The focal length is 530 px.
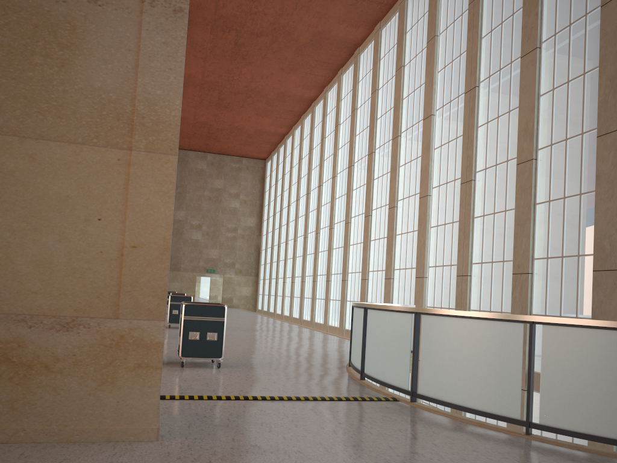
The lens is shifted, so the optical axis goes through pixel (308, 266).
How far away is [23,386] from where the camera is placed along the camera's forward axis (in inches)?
241

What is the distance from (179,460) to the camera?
5.80m

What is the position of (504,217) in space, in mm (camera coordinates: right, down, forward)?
(6507, -1615, 17745)

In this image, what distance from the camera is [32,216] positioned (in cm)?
625

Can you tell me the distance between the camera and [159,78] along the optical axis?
667 cm

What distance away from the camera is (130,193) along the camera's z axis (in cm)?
652

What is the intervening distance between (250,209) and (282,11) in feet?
110

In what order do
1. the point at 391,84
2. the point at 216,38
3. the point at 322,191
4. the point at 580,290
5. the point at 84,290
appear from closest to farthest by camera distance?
the point at 84,290
the point at 580,290
the point at 391,84
the point at 216,38
the point at 322,191

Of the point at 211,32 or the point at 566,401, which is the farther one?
the point at 211,32

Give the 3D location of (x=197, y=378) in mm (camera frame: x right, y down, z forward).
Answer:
(-2313, 2351, 11156)

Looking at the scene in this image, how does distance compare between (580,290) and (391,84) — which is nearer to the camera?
(580,290)

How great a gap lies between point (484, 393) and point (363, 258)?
21192 mm

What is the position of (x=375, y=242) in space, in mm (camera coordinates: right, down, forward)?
(3575, -1299, 28371)

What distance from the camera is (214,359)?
12.7 metres

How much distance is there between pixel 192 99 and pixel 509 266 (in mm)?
33802

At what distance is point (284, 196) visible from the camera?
51295 millimetres

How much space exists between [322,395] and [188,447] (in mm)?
4141

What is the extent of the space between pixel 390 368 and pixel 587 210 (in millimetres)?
7686

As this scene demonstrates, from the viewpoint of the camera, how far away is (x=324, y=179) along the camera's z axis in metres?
38.6

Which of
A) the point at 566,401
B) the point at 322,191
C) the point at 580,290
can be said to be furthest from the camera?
the point at 322,191

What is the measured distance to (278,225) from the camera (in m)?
53.4

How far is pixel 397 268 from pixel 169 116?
780 inches

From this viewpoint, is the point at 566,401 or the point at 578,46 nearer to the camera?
the point at 566,401
